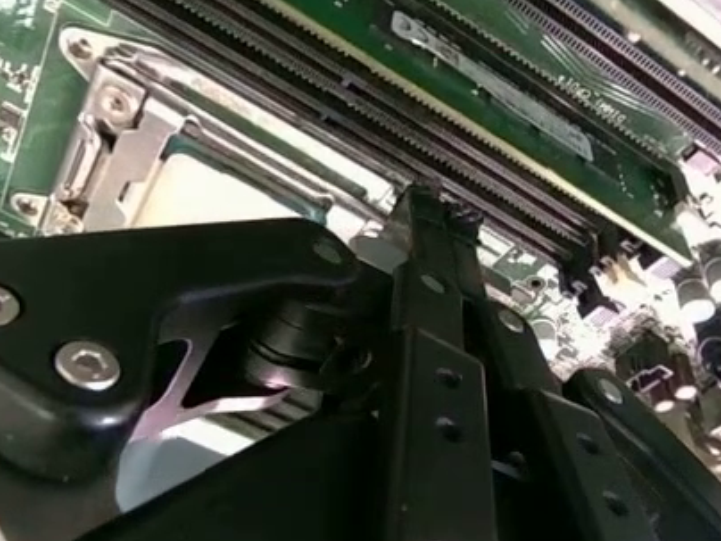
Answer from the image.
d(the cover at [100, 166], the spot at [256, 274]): 9.3 cm
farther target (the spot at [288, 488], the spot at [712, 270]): The spot at [712, 270]
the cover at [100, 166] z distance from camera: 17.5 cm
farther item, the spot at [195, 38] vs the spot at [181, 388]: The spot at [195, 38]
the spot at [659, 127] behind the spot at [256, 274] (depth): 5.4 cm
